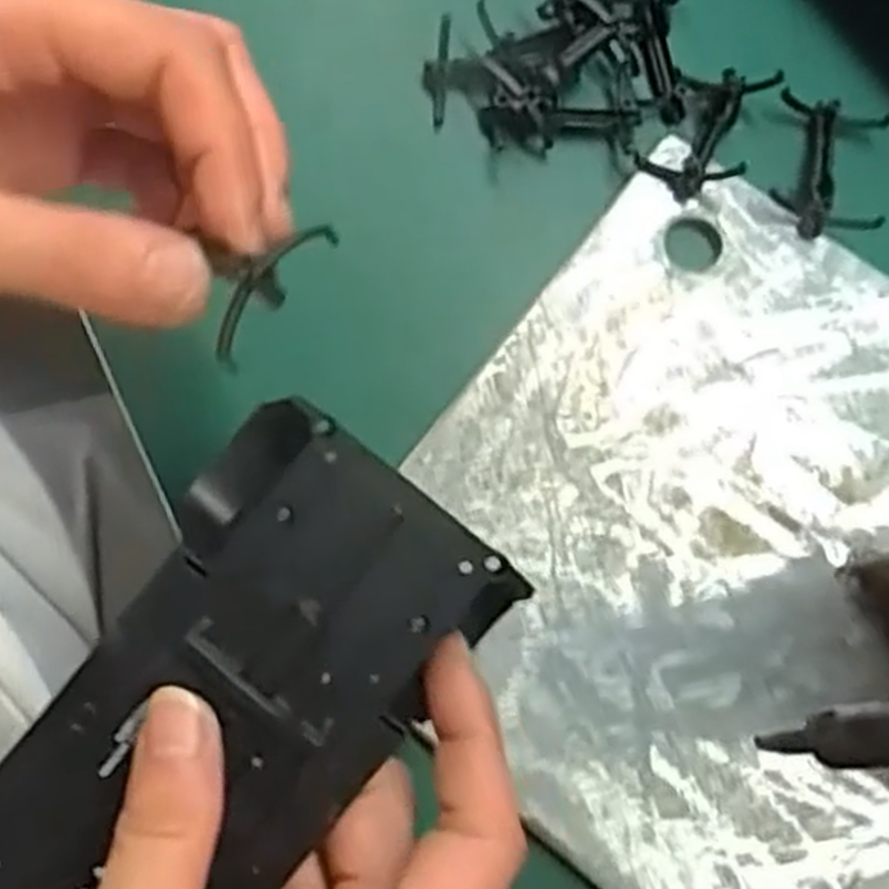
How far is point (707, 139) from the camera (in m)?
0.327
